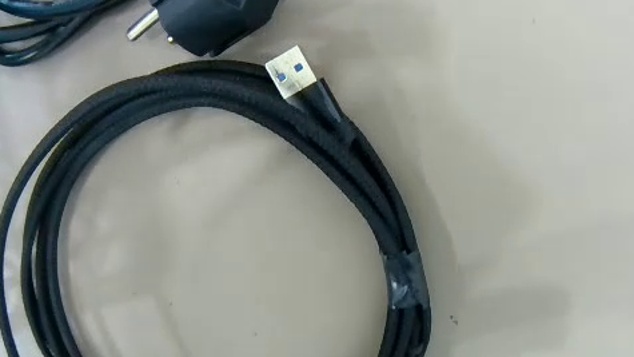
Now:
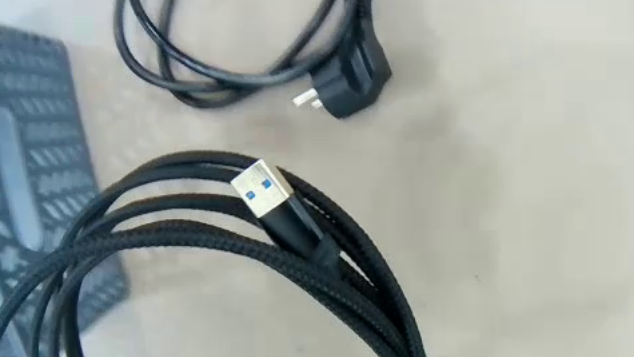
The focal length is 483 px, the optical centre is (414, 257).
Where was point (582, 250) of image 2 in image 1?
[618, 272]
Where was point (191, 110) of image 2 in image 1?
[3, 69]
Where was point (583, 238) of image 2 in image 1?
[621, 253]
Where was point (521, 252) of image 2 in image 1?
[524, 278]
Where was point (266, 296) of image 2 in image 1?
[126, 351]
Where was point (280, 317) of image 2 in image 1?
out of view
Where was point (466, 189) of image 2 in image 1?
[434, 176]
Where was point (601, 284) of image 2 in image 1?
out of view
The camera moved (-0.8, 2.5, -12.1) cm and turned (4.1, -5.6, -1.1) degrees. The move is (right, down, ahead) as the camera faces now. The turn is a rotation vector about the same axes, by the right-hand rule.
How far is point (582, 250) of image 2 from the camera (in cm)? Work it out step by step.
Match in image 1: (618, 272)
Lens distortion: too large to triangulate
Estimated depth ≈ 29.4 cm
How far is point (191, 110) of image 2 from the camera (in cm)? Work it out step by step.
Match in image 1: (3, 69)
Lens distortion: too large to triangulate
Estimated depth ≈ 27.1 cm
